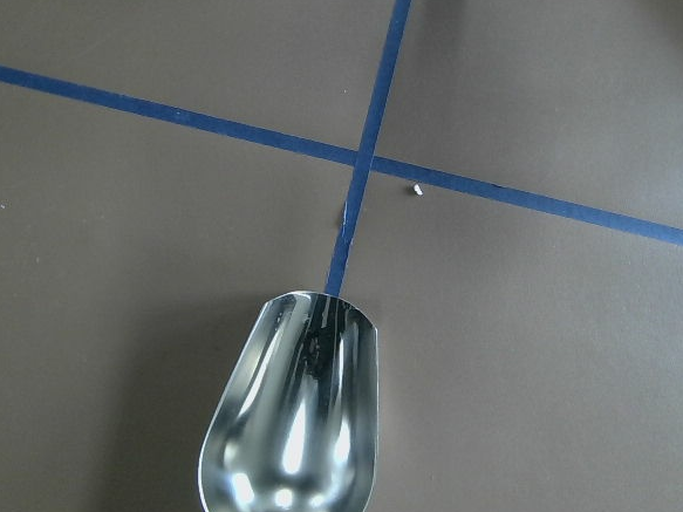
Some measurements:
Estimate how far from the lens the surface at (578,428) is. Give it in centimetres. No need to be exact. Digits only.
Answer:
34
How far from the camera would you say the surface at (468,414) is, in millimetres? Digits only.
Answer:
340
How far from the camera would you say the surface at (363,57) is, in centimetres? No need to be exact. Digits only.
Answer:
35
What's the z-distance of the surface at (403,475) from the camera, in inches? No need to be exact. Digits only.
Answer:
13
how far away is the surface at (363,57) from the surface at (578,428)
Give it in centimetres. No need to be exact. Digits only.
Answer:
27
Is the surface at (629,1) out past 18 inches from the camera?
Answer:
no
